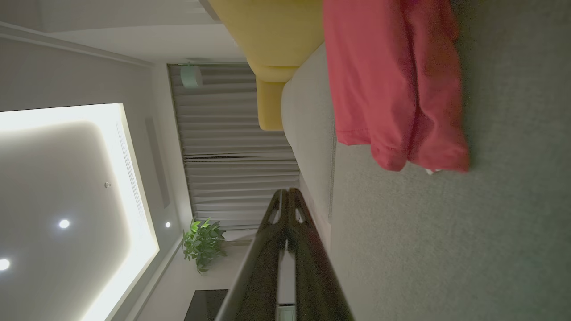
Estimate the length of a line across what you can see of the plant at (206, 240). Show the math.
Physical size ≈ 73.0 cm
Endpoints: (184, 258), (221, 229)
Apparent size = √((221 − 184)² + (258 − 229)²) = 47 px
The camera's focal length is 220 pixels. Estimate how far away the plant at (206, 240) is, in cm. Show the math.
Distance = focal length × physical size ÷ apparent size = 220 × 73.0 ÷ 47 = 341.7 cm
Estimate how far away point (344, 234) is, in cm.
33.4
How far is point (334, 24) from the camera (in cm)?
17.9
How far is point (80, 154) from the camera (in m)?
2.25
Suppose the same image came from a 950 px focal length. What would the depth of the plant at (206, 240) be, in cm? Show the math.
Distance = focal length × physical size ÷ apparent size = 950 × 73.0 ÷ 47 = 1475.5 cm
